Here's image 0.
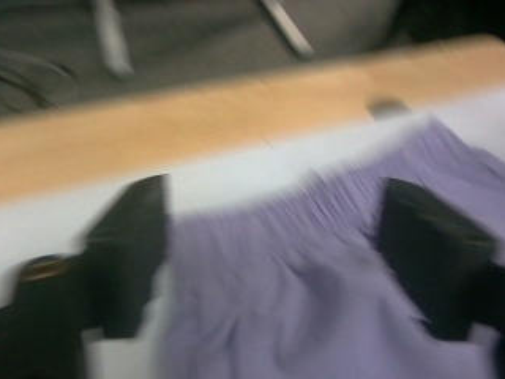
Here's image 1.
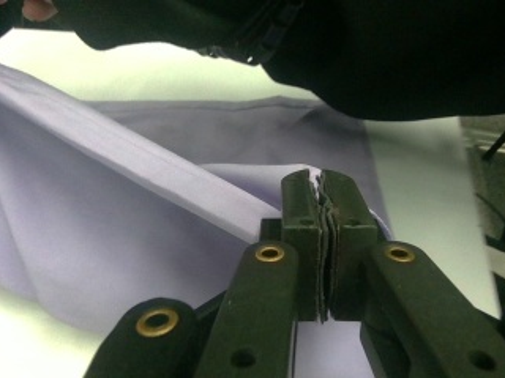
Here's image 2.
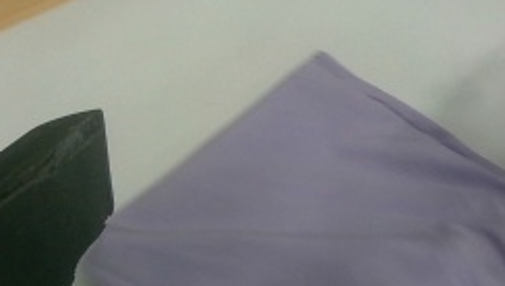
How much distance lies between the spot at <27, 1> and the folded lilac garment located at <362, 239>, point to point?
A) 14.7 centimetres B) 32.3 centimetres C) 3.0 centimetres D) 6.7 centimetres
B
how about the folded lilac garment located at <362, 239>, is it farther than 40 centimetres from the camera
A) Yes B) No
B
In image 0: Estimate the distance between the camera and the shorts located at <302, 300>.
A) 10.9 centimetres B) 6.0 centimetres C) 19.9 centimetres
C
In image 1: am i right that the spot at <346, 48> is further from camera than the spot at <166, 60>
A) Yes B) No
B
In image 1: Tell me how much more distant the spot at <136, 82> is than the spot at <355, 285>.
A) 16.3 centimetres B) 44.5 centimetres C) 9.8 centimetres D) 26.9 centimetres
D
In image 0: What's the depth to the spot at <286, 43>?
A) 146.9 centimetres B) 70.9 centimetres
A
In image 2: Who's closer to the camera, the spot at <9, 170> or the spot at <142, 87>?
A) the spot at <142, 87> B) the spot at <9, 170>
B
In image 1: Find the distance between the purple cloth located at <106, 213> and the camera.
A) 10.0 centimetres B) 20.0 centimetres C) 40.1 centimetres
B
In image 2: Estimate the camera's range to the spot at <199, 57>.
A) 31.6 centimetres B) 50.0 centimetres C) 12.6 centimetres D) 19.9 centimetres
A
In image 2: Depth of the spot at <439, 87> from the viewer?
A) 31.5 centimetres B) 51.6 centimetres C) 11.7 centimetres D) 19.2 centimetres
A
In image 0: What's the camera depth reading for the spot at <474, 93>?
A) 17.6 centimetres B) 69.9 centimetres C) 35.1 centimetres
C
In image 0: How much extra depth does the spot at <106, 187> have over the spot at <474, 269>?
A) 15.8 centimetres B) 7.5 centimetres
A
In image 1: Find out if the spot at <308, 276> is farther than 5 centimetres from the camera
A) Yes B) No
A
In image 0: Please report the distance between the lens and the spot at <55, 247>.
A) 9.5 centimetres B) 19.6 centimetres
B
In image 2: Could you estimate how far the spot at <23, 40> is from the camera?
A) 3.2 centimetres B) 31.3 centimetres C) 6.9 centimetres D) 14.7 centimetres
B
